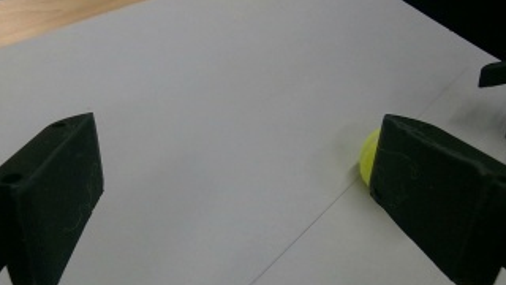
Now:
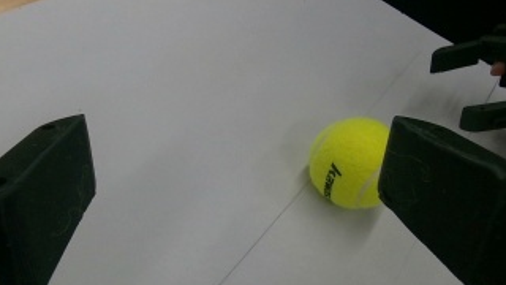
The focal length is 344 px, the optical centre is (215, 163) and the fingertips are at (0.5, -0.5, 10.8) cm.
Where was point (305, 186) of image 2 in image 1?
[355, 181]
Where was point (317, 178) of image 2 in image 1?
[367, 173]
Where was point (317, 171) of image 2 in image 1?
[367, 168]
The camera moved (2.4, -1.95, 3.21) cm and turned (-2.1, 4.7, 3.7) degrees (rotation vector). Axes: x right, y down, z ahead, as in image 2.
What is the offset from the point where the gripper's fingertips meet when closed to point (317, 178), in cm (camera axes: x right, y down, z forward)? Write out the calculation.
Match in image 1: (367, 173)
Lens distortion: small
With the camera's turn undone = (367, 173) rotated by (2.1, -4.7, -3.7) degrees = (334, 152)
Shift in y = 152 - 178 = -26 px
Pixels from centre = 152 - 163 = -11 px
Depth = (focal length × move down - pixels from centre × move ahead) / shift = (344 × (-1.95) - (-11) × 3.21) / (-26) = (-670.8 - (-35.31)) / (-26) = -635.49 / (-26) = 24.4 cm
Right of the camera = (x - centre x) × depth / focal length = (317 - 215) × 24.4 / 344 = 7.2 cm
Down from the camera = (y - centre y) × depth / focal length = (178 - 163) × 24.4 / 344 = 1.1 cm
Offset = (right, down, depth) - fingertips = (7.2, 1.1, 24.4) - (0.5, -0.5, 10.8) = (6.7, 1.6, 13.6) cm
Would closing now pinch that exact spot? no
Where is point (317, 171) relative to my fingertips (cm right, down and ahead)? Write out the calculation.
Match in image 1: (367, 168)
Lens distortion: small
With the camera's turn undone = (367, 168) rotated by (2.1, -4.7, -3.7) degrees = (334, 147)
Shift in y = 147 - 171 = -24 px
Pixels from centre = 147 - 163 = -16 px
Depth = (focal length × move down - pixels from centre × move ahead) / shift = (344 × (-1.95) - (-16) × 3.21) / (-24) = (-670.8 - (-51.36)) / (-24) = -619.44 / (-24) = 25.8 cm
Right of the camera = (x - centre x) × depth / focal length = (317 - 215) × 25.8 / 344 = 7.6 cm
Down from the camera = (y - centre y) × depth / focal length = (171 - 163) × 25.8 / 344 = 0.6 cm
Offset = (right, down, depth) - fingertips = (7.6, 0.6, 25.8) - (0.5, -0.5, 10.8) = (7.1, 1.1, 15.0) cm
Would closing now pinch that exact spot? no
